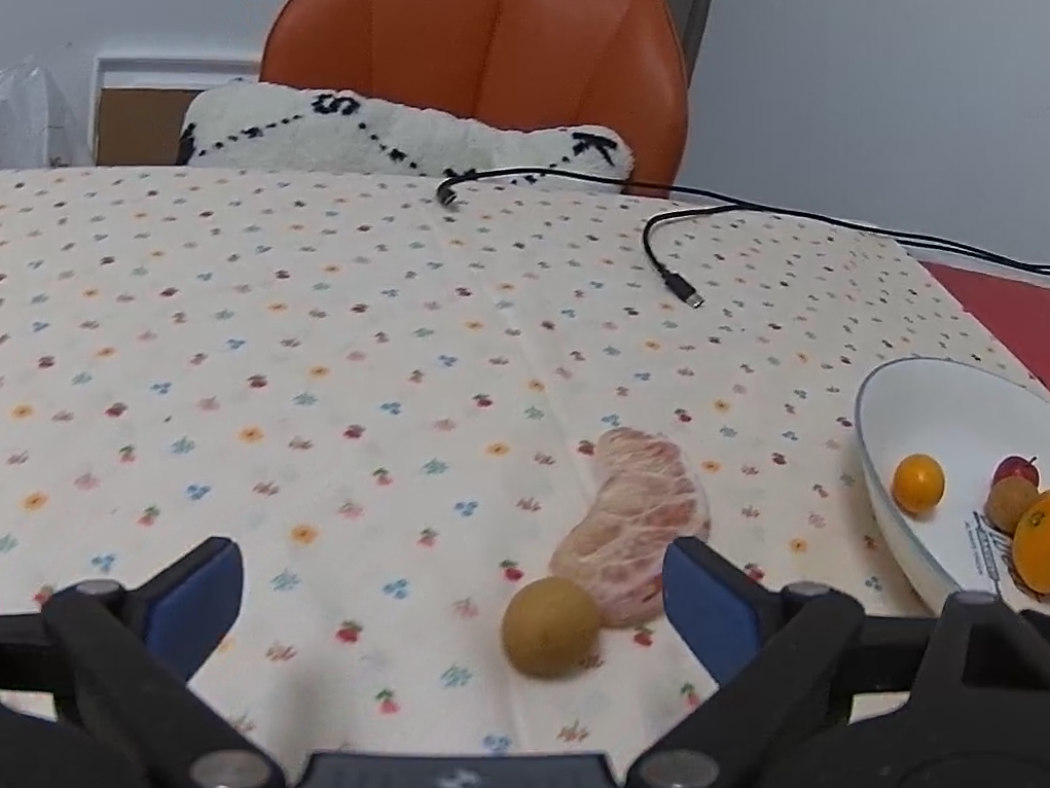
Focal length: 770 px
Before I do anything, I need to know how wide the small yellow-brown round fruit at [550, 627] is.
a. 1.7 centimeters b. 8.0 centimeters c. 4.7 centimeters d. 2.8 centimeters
d.

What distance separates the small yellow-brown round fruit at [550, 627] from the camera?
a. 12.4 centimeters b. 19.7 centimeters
b.

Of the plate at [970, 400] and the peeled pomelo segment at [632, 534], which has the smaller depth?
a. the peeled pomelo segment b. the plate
a.

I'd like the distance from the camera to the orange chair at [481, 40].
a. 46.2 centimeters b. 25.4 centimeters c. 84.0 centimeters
c.

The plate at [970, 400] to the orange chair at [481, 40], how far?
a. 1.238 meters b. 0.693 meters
b.

